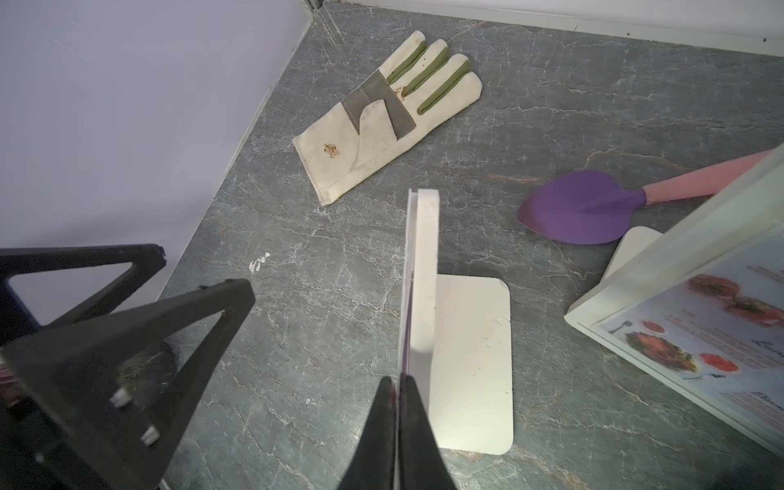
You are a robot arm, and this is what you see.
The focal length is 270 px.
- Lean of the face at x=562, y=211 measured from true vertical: 82 degrees
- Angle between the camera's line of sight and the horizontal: 66 degrees
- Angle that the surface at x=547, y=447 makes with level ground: 0 degrees
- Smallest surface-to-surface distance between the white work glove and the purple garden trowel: 13.3 cm
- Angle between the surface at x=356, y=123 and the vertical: 83 degrees
